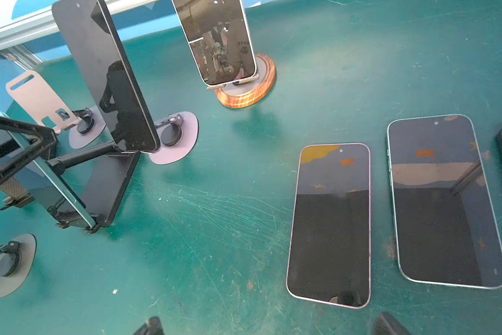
Give me the longest visible dimension of the flat pink-edged phone at (329,225). Reply in plain English.
Answer: Maybe 150 mm.
Is it the wooden-based stand or the light-blue-edged phone at (66,189) that's farther from the camera? Reply in plain English.
Answer: That's the wooden-based stand.
Tell me how far into the scene the flat pink-edged phone at (329,225) sits, measured from the camera. Reply in plain English.
Answer: Maybe 224 mm.
how wide the flat pink-edged phone at (329,225) is? Reply in plain English.
Answer: Maybe 71 mm.
